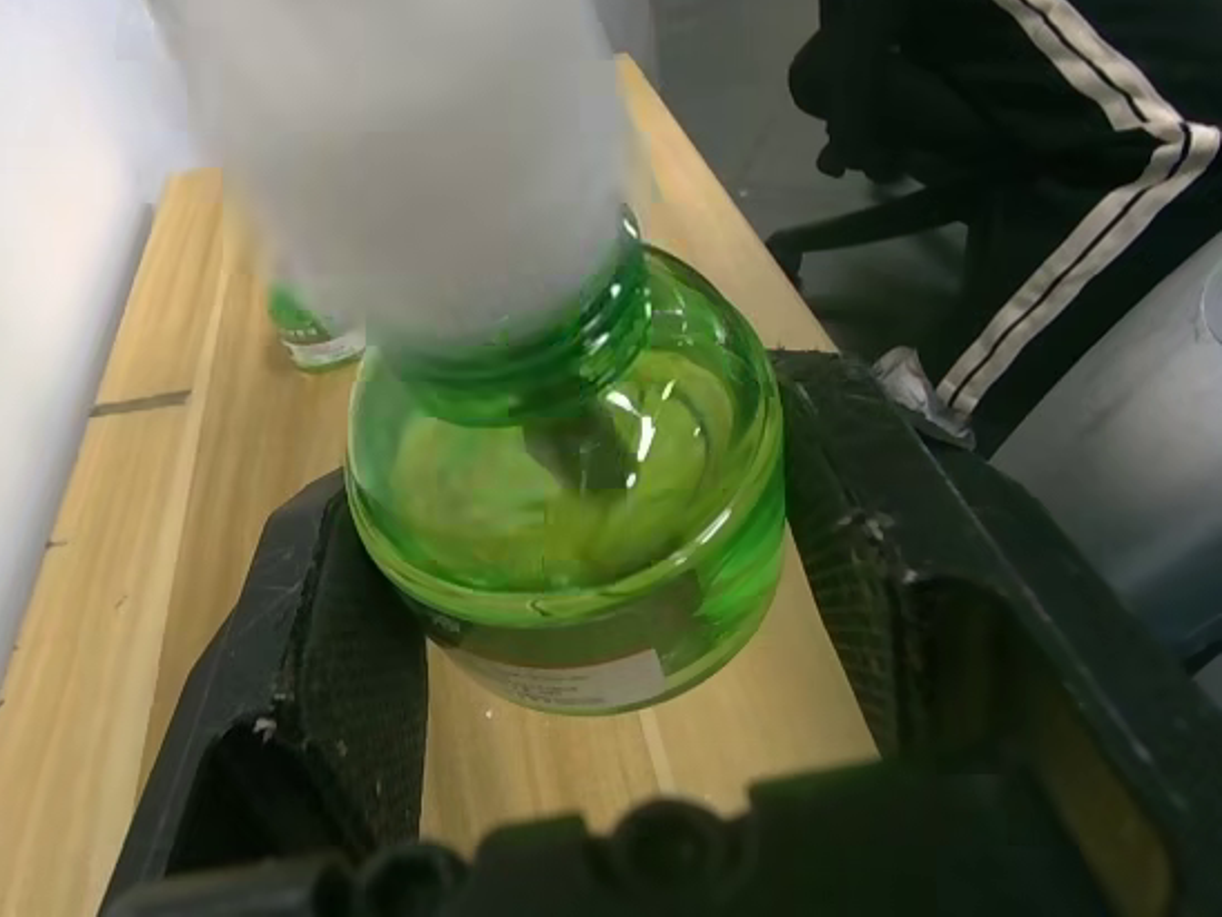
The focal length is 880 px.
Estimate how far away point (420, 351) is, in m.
0.069
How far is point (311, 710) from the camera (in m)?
0.065
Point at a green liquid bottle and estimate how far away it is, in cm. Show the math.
Pixel: (650, 416)
Edges: (393, 579), (780, 406)
Size in the image = √((780 - 393)² + (579 - 406)²) = 424 px
Actual size ≈ 3.8 cm
Depth = focal length · actual size / size in the image = 880 · 3.8 / 424 = 7.9 cm
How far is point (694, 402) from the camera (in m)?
0.077
